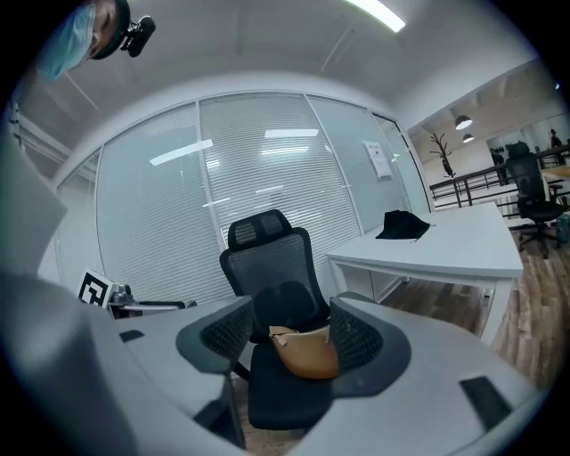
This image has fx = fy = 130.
Q1. In this image, which is closer: the bag at x=306, y=350 or the surface at x=282, y=323?
a. the bag at x=306, y=350 b. the surface at x=282, y=323
A1. a

Q2. Are the camera and the surface at x=217, y=256 separated by more than 340 mm?
a. No b. Yes
A2. b

Q3. The surface at x=176, y=142 is how far from the camera?
a. 246 mm b. 778 mm c. 438 mm
A3. b

Q4. Report the depth value at the surface at x=168, y=291.
a. 688 mm b. 1167 mm c. 406 mm
A4. a

Q5. The surface at x=327, y=246 is less than 400 mm from camera, true?
a. Yes b. No
A5. b

Q6. Camera-wise, the surface at x=387, y=192 or the surface at x=410, y=263, which is closer?
a. the surface at x=410, y=263 b. the surface at x=387, y=192
A6. a

